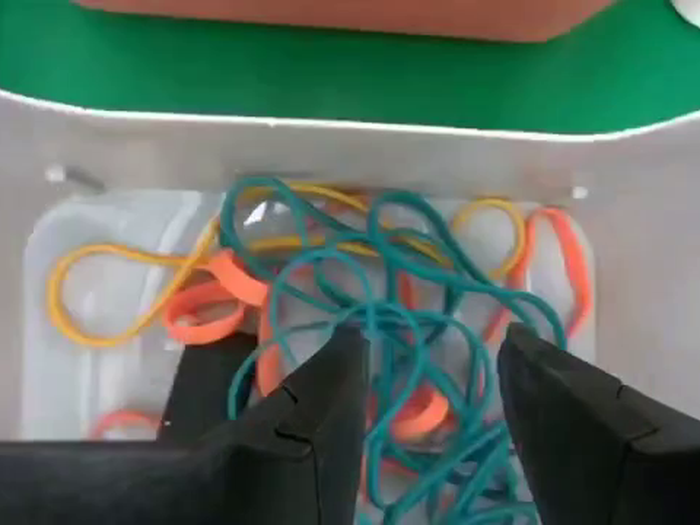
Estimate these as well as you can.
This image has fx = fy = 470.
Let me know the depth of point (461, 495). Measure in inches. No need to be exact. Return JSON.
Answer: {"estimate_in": 6}
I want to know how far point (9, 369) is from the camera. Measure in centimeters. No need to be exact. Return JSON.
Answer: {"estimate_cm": 14}
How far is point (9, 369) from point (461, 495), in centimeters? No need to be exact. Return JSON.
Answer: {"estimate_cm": 14}
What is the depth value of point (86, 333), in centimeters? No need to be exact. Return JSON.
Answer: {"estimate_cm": 15}
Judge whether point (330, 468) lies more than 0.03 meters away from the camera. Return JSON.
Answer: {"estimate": true}
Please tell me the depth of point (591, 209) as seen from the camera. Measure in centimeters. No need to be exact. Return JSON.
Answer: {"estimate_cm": 14}
